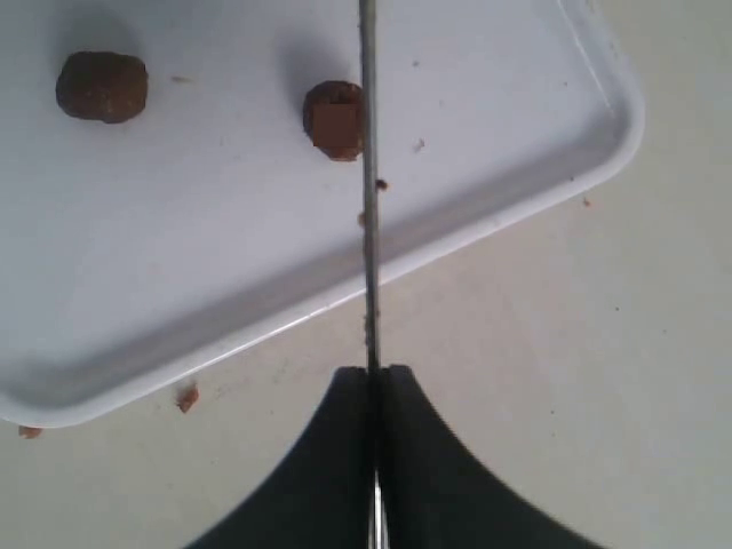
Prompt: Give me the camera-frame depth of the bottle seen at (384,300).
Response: Bottle not found

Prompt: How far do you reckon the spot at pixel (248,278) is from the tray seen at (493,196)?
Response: Approx. 0.097m

